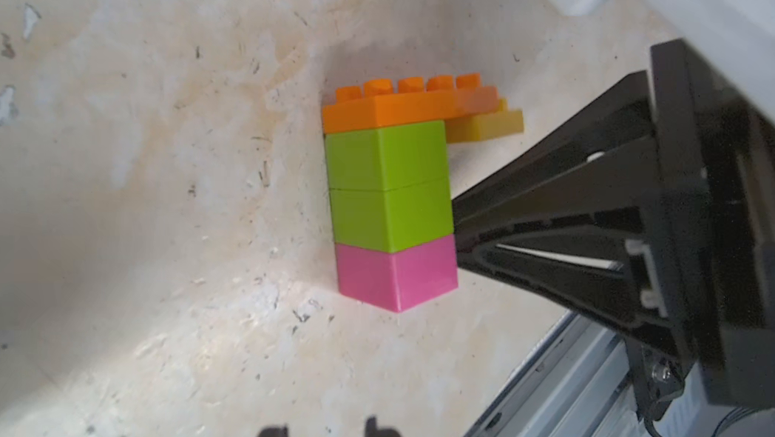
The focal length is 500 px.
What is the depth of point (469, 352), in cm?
23.0
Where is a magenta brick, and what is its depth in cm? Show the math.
Pixel: (394, 272)
Opposite edges: (338, 280), (457, 271)
Size in the image = sqrt((457 - 338)**2 + (280 - 271)**2) = 119 px
Physical size ~ 4.2 cm
Depth = focal length * physical size / size in the image = 500 * 4.2 / 119 = 17.6 cm
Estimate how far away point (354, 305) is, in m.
0.190
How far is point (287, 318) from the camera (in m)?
0.172
